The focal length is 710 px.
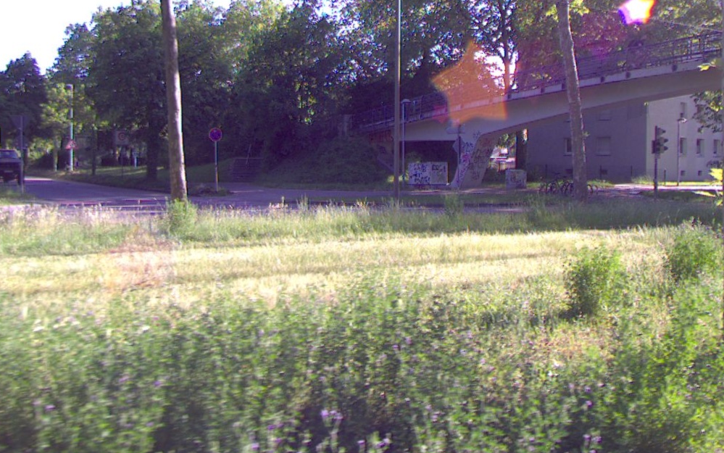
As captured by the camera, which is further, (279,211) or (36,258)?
(279,211)

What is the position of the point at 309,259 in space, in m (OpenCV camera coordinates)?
(-0.70, 0.40, 9.40)

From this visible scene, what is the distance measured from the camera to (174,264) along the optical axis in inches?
338

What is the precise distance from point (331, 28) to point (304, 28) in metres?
8.35

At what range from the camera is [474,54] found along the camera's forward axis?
51519 mm

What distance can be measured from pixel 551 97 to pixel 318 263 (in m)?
28.4

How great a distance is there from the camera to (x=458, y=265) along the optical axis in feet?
30.2

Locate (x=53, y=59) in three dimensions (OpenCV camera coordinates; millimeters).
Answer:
(-34136, -17649, 76601)

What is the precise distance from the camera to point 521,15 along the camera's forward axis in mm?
39556

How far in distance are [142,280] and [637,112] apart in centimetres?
5372

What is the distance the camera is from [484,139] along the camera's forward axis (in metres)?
40.2

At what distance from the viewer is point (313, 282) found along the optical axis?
7846 mm

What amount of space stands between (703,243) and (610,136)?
51969 millimetres

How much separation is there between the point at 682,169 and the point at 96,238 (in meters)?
56.7

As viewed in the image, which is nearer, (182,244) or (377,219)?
(182,244)

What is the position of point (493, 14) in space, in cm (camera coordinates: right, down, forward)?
(969, -1494, 5166)

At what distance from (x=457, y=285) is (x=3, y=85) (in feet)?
229

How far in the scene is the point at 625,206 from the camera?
1792cm

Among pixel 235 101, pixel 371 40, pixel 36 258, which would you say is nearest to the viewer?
pixel 36 258

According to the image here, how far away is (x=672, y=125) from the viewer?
57543 millimetres

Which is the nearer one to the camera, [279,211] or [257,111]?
[279,211]

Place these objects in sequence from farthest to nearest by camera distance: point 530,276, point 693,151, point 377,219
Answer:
point 693,151 → point 377,219 → point 530,276

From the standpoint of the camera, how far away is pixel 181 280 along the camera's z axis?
25.9 feet
